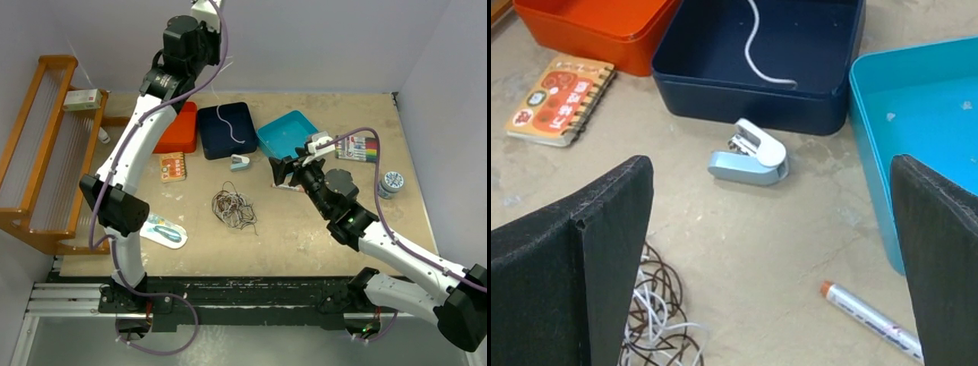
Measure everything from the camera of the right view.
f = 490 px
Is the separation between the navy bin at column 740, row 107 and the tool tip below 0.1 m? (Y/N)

N

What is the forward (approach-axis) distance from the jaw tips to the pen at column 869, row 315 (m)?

0.024 m

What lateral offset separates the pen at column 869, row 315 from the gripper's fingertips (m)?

right 0.069 m

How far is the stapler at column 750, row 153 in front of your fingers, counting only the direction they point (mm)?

162 mm

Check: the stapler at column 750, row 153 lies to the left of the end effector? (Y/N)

Y

